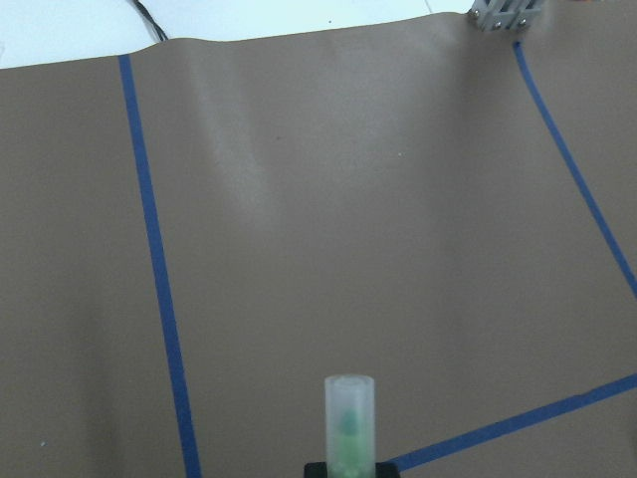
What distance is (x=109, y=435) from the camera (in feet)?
1.04

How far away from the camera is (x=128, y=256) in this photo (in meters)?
0.36

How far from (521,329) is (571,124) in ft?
0.76

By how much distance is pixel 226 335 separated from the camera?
354 millimetres

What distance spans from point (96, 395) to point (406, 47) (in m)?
0.43

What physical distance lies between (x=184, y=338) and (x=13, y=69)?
0.29 metres

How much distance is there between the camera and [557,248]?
0.42 meters

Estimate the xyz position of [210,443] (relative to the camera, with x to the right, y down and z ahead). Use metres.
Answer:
(-0.076, 0.143, 0.325)

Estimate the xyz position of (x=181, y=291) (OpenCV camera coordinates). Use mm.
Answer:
(-107, 39, 361)

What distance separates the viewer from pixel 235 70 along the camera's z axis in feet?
1.45

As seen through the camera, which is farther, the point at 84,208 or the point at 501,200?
the point at 501,200

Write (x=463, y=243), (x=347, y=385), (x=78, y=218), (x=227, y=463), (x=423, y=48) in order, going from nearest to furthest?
(x=347, y=385) < (x=227, y=463) < (x=78, y=218) < (x=463, y=243) < (x=423, y=48)

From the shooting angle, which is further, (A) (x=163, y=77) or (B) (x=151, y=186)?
(A) (x=163, y=77)

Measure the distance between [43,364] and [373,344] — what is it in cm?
24.3

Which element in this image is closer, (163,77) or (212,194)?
(212,194)

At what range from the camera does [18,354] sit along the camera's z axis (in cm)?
32.9

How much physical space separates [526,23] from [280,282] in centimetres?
39.9

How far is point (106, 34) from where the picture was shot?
1.855 ft

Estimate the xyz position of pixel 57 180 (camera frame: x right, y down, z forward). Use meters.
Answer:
(-0.215, -0.050, 0.380)

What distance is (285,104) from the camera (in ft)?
1.44

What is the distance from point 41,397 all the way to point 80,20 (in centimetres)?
46.6

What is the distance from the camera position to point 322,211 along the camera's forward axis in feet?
1.32

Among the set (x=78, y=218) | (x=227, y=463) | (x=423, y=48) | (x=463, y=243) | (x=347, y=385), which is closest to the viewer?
(x=347, y=385)
